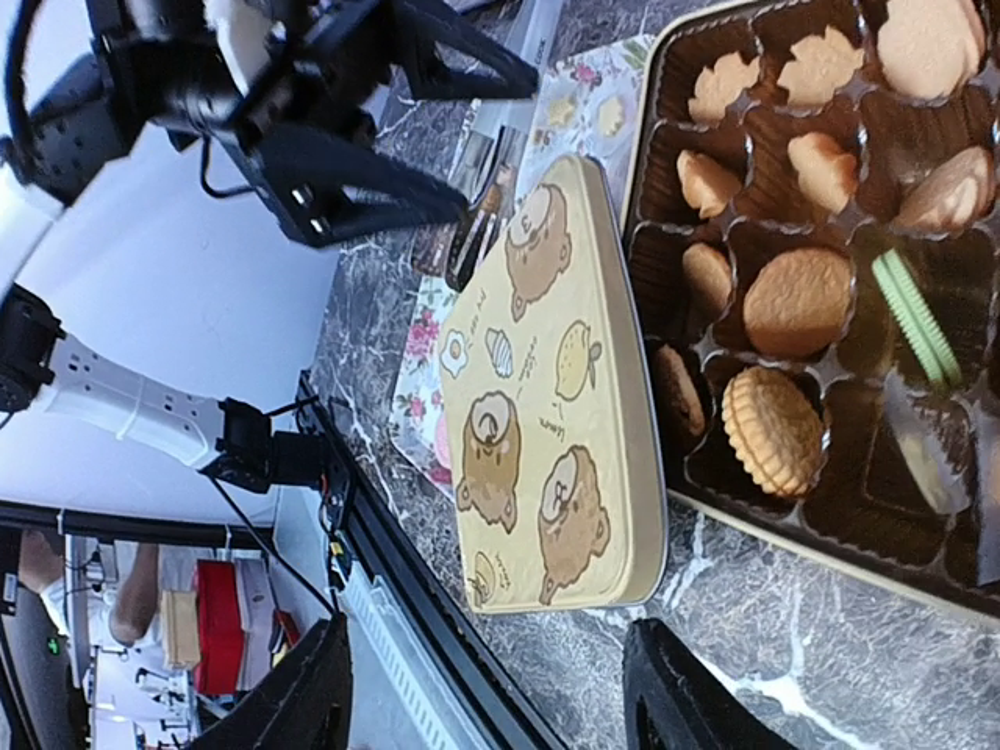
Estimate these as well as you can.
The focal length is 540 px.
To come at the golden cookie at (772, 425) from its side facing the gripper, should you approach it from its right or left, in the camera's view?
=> Left
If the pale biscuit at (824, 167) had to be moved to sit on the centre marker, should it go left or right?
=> Left
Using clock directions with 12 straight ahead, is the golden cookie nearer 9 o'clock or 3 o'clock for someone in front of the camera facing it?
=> 9 o'clock
